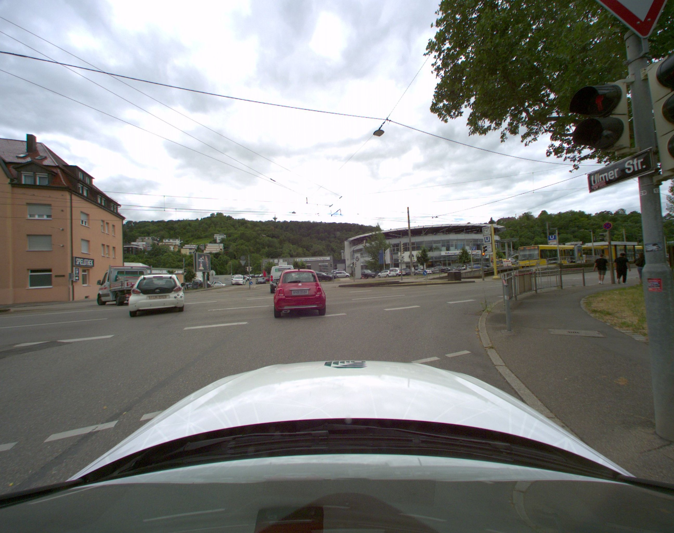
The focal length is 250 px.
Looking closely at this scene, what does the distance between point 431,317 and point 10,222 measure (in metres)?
39.5

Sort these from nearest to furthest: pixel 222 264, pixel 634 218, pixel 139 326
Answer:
pixel 634 218, pixel 139 326, pixel 222 264

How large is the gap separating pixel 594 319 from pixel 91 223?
4501 cm

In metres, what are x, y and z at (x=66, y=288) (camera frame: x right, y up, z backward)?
(-28.67, -2.44, -26.24)

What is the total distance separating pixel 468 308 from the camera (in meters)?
8.89

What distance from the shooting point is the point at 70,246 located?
2690 cm

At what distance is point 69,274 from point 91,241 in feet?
21.2

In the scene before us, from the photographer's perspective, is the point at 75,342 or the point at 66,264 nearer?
the point at 75,342

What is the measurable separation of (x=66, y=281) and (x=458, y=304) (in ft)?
122

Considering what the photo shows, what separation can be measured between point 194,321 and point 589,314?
35.3ft

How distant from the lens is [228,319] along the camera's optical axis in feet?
25.5

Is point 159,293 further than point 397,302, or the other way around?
point 397,302

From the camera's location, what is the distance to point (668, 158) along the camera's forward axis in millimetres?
1913

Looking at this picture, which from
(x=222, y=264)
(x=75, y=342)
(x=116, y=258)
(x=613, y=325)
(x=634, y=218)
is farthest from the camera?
(x=222, y=264)

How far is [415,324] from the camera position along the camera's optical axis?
6594 mm

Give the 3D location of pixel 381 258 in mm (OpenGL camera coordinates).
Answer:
(10233, 1633, -64952)

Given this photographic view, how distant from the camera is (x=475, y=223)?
2750 inches

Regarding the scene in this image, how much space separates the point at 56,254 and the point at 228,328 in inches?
1301

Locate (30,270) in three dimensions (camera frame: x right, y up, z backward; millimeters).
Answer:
(-31437, -527, -25429)

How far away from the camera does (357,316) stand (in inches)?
304

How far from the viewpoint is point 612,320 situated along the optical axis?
541cm

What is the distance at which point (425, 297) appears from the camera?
1204cm

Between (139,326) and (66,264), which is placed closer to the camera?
(139,326)
